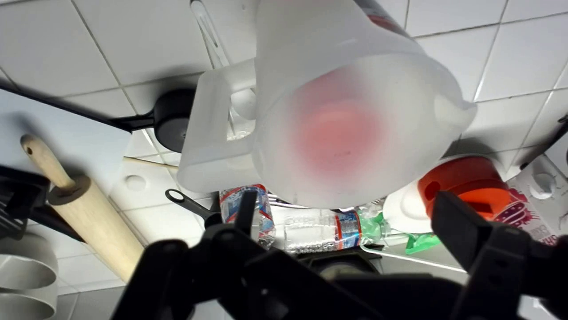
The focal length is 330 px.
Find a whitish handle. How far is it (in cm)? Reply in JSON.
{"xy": [38, 151], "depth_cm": 38.8}
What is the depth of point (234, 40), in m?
0.358
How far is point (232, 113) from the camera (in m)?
0.420
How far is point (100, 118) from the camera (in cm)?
41.0
